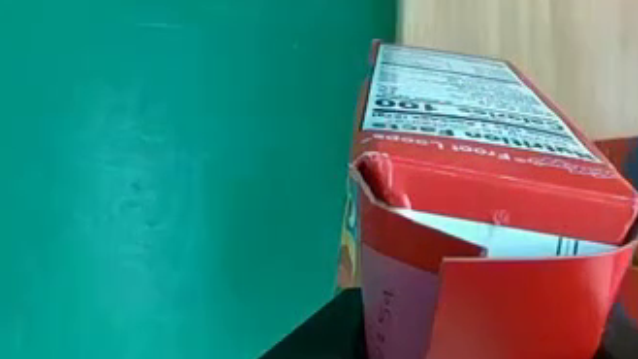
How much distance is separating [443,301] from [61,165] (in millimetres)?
221

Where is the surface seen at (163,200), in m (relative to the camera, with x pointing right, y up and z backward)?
(-0.060, -0.009, -0.261)

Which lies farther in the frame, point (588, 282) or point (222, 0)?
point (222, 0)

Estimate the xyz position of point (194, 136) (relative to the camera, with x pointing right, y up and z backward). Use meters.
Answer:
(-0.048, 0.016, -0.262)

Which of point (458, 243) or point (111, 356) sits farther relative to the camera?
point (111, 356)

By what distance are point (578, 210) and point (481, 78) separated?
0.06 meters

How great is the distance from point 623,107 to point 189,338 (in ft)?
0.63

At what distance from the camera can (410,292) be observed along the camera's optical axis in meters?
0.07

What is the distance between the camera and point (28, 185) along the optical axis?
258 mm

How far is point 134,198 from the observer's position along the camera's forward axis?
10.24 inches

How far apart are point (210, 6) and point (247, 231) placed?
3.54 inches

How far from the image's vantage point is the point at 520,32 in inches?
8.92

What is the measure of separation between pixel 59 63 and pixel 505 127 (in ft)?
0.69

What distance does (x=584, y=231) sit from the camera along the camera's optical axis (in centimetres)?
7.3

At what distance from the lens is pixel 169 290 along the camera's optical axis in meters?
0.26

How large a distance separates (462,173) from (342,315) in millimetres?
30

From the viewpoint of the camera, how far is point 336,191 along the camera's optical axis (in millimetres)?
264

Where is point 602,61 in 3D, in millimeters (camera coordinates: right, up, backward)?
(106, 45, -228)

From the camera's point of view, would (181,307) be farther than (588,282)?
Yes

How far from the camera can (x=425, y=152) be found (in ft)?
0.26

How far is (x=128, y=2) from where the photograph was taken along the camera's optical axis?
0.855 feet
